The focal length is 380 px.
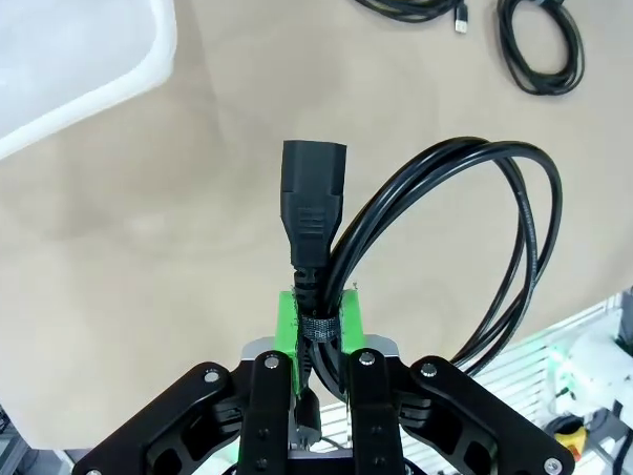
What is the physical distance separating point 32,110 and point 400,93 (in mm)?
363

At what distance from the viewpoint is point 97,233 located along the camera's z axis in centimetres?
33.3

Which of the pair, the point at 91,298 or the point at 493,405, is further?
the point at 91,298

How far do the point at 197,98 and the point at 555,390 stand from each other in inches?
32.56

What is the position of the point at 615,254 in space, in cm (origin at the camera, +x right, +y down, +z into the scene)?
(44.7, 2.2, 44.5)

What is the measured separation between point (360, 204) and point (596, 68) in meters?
0.381

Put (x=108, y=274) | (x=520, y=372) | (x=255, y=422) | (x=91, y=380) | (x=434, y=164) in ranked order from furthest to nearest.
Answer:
(x=520, y=372)
(x=91, y=380)
(x=108, y=274)
(x=434, y=164)
(x=255, y=422)

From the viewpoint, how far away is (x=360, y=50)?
332mm

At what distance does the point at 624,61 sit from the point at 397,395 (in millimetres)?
584

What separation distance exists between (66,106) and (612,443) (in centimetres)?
133.2

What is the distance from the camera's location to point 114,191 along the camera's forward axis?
1.073 ft

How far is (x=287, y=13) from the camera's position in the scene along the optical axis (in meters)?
0.313

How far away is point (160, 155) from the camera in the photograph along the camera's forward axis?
1.072 ft

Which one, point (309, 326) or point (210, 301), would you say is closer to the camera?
point (309, 326)

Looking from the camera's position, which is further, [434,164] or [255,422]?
[434,164]

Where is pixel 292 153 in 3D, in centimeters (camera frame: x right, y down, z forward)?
(-0.9, -3.0, 13.4)

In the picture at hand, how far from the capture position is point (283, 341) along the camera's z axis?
122mm

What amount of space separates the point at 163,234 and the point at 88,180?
0.094 meters

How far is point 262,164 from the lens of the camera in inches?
13.55

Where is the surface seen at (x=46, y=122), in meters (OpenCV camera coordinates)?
(-0.179, -0.078, 0.200)

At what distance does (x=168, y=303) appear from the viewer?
0.361 meters

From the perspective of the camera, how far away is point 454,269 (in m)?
0.402

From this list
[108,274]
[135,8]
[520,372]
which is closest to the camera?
[135,8]
